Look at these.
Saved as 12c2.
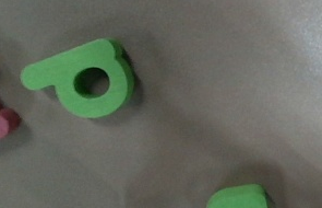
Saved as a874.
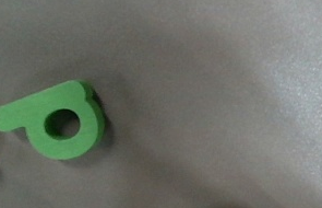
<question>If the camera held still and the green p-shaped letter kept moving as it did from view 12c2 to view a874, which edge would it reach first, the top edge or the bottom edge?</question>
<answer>the bottom edge</answer>
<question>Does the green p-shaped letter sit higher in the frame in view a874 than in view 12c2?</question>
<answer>no</answer>
